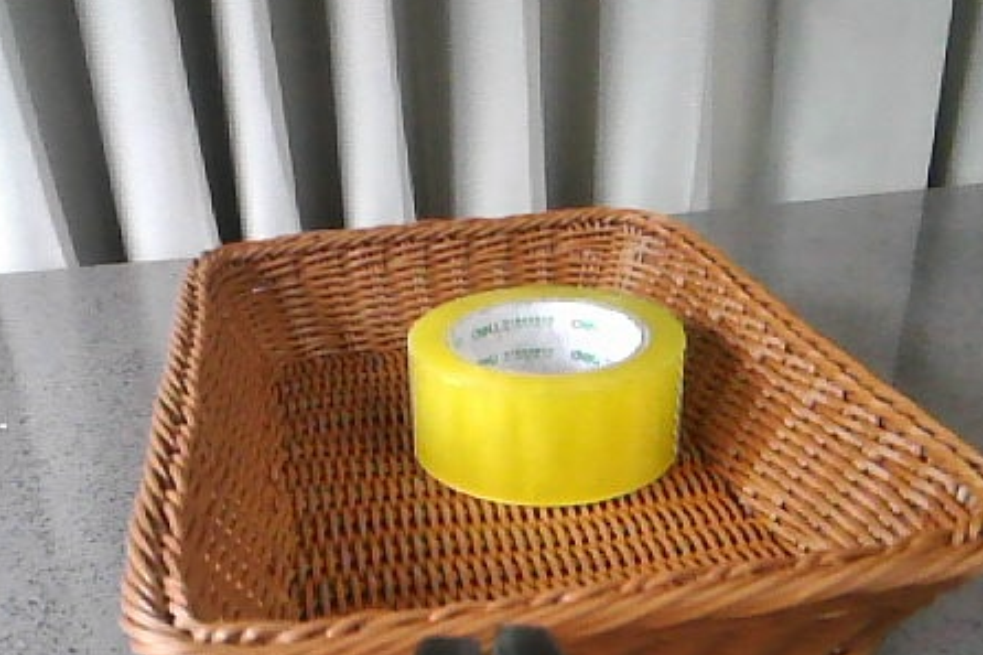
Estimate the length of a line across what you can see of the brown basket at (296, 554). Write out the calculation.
Actual span ≈ 24.2 cm
Edges: (130, 530), (929, 417)
Span in the image = √((929 − 130)² + (530 − 417)²) = 807 px
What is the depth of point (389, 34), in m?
0.70
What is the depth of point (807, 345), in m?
0.40
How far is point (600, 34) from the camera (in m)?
0.74
